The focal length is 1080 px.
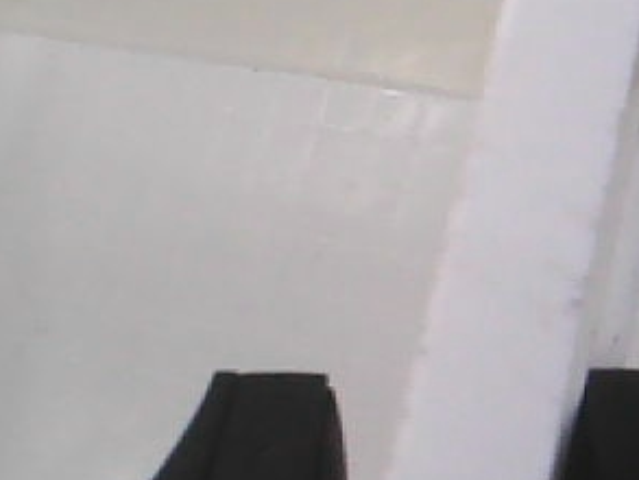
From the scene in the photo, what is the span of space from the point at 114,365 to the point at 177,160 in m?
0.071

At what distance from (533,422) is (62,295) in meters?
0.306

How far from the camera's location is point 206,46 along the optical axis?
0.371 m

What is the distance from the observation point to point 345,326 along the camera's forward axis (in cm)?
34.4

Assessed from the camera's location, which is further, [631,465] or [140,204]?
[140,204]

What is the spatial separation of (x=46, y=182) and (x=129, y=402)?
0.284ft

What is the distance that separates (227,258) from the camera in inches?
14.28

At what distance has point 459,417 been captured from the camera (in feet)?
0.318

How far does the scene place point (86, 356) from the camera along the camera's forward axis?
0.373 m

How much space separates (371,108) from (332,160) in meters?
0.022

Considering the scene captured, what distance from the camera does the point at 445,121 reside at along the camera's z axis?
14.37 inches

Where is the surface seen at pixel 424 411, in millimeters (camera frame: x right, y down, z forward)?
(9, 15, 98)

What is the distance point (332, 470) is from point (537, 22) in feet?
0.157

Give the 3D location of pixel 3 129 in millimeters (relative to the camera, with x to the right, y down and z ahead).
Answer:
(-113, -40, 406)

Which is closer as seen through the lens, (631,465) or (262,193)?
(631,465)

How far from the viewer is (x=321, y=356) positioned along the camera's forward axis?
34.3 centimetres

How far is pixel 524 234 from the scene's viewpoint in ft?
0.331

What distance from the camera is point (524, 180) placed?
102mm

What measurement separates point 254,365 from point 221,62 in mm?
107

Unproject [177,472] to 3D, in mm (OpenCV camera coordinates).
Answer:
(-11, 19, 94)
